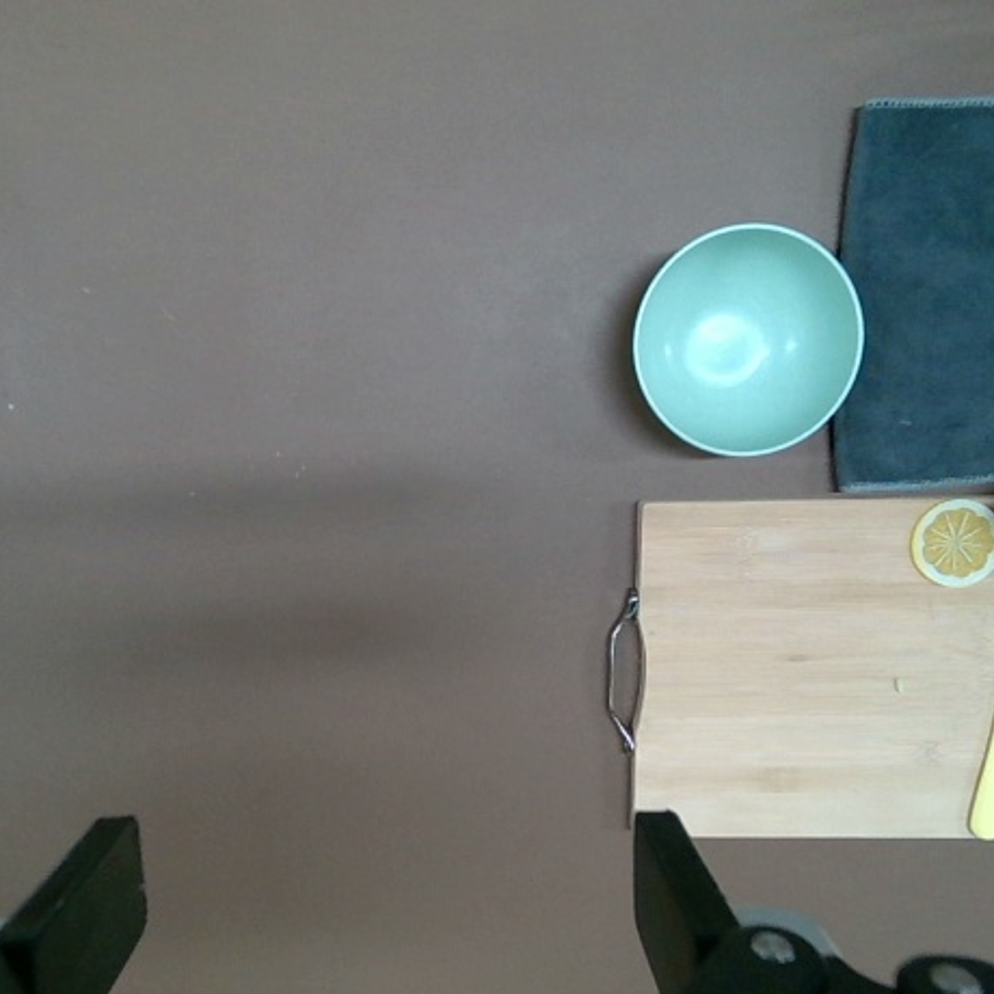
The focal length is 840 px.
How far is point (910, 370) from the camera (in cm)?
52.9
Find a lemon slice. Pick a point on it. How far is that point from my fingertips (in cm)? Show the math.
Where the fingertips would meet: pixel (390, 826), depth ≈ 16.4 cm
Lemon slice: pixel (956, 539), depth ≈ 53.8 cm
Forward = object depth − fingertip depth = 53.8 − 16.4 = 37.4 cm
Right of the fingertips ≈ 34.1 cm
Down from the fingertips ≈ -4.9 cm
Total distance = √(forward² + right² + down²) = √(37.4² + 34.1² + (-4.9)²) = 50.8 cm
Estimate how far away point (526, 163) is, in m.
0.522
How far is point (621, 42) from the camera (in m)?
0.509
